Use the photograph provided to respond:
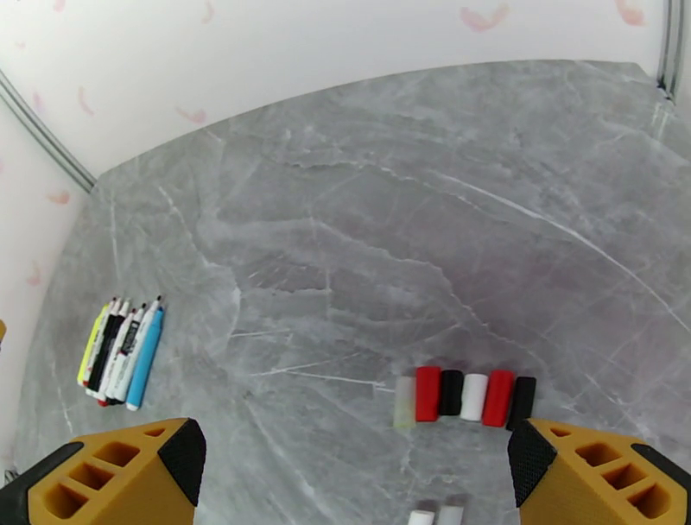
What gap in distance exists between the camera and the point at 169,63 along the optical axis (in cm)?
45.0

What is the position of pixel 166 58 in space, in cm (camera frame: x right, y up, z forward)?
(-29.6, 32.3, 44.0)

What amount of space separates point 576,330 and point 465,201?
15.2 centimetres

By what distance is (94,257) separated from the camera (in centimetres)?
49.9

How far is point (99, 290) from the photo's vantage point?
44.6 centimetres

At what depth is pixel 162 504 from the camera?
0.06 meters

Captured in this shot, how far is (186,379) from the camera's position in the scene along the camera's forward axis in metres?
0.32

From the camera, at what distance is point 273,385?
28.7 cm

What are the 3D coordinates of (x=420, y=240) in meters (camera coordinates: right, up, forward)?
(0.056, 0.021, 0.312)

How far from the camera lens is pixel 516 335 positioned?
0.24 m

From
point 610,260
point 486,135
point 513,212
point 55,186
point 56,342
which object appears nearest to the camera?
point 610,260

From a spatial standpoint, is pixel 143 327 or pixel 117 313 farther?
pixel 117 313

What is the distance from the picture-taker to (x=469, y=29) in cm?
38.2

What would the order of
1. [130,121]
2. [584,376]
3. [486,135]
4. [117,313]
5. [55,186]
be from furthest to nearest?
[55,186], [130,121], [117,313], [486,135], [584,376]

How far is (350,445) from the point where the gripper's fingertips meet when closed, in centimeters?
17.4

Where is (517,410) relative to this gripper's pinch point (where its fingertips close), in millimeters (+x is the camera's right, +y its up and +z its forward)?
(104, -47, 117)

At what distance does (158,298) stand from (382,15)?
446 mm

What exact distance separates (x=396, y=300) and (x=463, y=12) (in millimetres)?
371

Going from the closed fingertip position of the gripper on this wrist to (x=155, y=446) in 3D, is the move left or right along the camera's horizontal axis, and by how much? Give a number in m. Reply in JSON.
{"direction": "left", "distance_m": 0.050}

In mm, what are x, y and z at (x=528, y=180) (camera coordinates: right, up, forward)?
(162, 79, 307)

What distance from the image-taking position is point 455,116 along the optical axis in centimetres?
37.9

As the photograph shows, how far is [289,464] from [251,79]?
1.663 ft

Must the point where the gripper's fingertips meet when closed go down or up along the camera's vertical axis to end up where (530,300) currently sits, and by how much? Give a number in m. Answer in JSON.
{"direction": "up", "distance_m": 0.022}

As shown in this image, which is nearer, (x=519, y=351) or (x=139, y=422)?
(x=519, y=351)

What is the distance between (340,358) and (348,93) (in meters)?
0.36

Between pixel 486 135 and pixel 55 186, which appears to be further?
pixel 55 186

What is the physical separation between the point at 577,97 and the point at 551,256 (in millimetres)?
237
